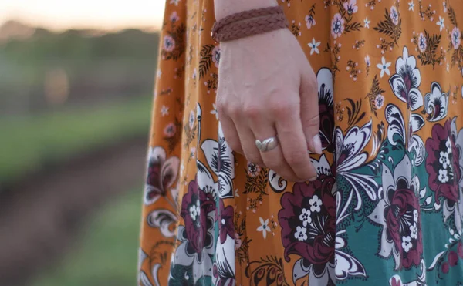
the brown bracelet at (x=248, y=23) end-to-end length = 6.5 cm
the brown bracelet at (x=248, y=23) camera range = 64.1 cm
